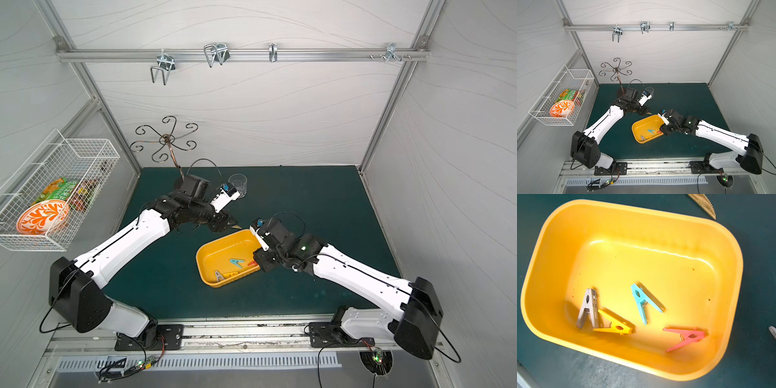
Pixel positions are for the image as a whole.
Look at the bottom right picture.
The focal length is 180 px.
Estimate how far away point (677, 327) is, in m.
0.25
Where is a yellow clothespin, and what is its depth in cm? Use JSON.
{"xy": [614, 323], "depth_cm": 25.5}
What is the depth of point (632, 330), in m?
0.26
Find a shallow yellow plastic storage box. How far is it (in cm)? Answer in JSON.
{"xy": [623, 221], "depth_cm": 24.7}
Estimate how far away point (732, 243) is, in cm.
19.6
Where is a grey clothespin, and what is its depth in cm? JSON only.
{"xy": [588, 308], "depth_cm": 26.5}
